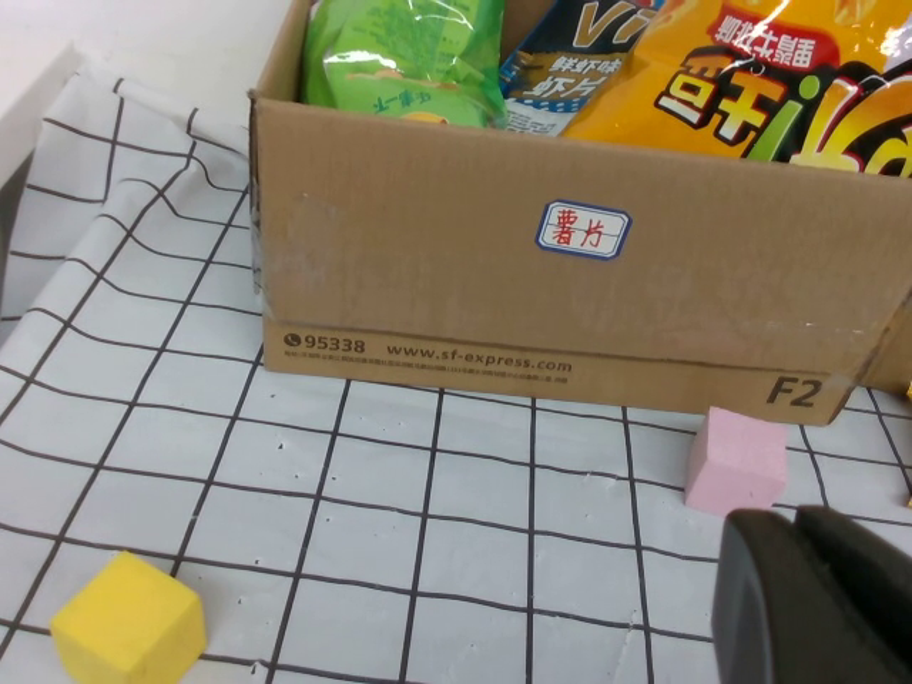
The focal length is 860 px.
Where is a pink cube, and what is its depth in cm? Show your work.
Location: (736, 458)
Edge pixels: (725, 514), (750, 418)
Apparent size = √((750 - 725)² + (514 - 418)²) = 99 px
Actual size ≈ 4.9 cm
Distance = focal length · actual size / apparent size = 860 · 4.9 / 99 = 42.6 cm
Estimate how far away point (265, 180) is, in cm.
37.7
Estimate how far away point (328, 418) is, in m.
0.439
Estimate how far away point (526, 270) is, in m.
0.407
